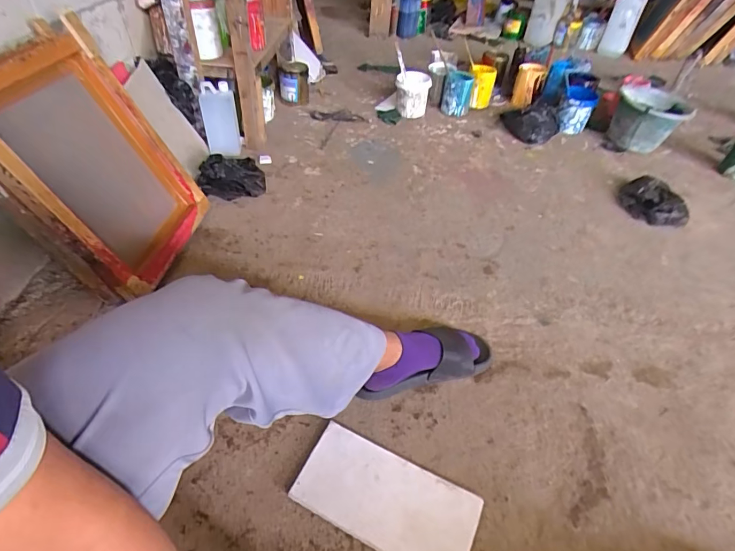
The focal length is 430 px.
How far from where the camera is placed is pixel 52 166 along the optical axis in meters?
0.868

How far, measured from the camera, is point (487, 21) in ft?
7.045

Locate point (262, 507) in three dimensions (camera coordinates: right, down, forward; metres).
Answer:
(-0.161, 0.356, 0.648)

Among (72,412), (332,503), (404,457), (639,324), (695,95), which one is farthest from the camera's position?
(695,95)

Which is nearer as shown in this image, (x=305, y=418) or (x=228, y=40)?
(x=305, y=418)

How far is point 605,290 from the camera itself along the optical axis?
0.990 metres

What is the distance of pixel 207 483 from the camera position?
66.0cm

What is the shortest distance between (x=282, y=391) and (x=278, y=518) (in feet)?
0.852

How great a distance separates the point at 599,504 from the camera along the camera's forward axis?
675 millimetres

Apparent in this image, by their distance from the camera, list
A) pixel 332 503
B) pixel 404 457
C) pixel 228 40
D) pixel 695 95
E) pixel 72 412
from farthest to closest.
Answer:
pixel 695 95 > pixel 228 40 > pixel 404 457 > pixel 332 503 > pixel 72 412

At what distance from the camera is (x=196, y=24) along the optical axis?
3.681 feet

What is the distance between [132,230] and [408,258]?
645mm

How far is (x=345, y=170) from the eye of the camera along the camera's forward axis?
50.10 inches

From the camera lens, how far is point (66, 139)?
87.8 centimetres

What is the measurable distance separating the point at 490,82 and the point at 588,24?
0.927 metres

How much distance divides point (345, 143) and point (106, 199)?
2.391ft

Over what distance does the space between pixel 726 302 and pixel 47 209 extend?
1.399 m

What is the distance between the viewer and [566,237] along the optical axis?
1.126 metres

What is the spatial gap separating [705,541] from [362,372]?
56.3 centimetres

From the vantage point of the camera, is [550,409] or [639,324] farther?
[639,324]

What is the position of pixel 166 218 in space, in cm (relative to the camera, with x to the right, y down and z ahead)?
(-48.9, -13.8, 102.5)

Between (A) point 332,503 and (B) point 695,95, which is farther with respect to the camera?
(B) point 695,95

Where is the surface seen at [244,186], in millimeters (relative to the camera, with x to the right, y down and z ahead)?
(-338, -243, 1158)
